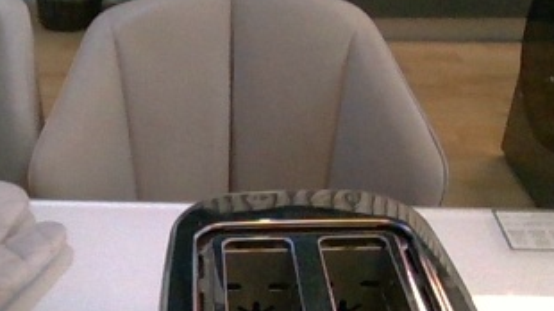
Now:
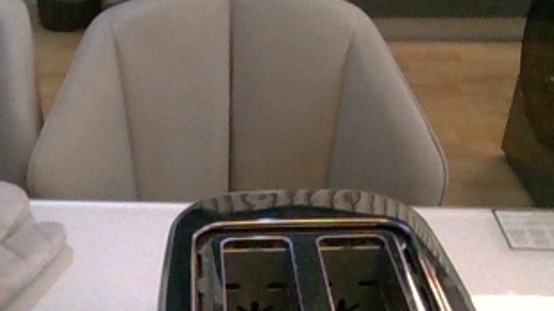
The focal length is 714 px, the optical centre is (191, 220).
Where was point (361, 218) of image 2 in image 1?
[362, 219]
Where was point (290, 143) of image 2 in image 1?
[290, 144]
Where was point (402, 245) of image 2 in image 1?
[404, 246]
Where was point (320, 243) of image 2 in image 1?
[322, 244]
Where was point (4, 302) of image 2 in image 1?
[5, 302]
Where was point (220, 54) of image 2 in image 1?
[221, 54]
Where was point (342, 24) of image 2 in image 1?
[342, 24]
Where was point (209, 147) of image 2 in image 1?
[210, 147]
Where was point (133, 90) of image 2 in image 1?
[133, 90]
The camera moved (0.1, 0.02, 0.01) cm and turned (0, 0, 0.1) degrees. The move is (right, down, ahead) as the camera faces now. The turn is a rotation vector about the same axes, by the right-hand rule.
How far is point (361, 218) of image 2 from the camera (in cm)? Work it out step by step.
Match in image 1: (362, 219)
Lens distortion: small
Without the rotation = (362, 219) rotated by (0, 0, -0.1) degrees = (362, 219)
Disparity in x = 362 - 361 = 1 px, too small to triangulate
Depth: about 41.3 cm
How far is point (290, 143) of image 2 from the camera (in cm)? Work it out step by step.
Match in image 1: (290, 144)
Lens distortion: small
Without the rotation = (290, 144) rotated by (0, 0, -0.1) degrees = (290, 144)
Disparity in y = 144 - 143 = 1 px, too small to triangulate
Depth: about 92.9 cm
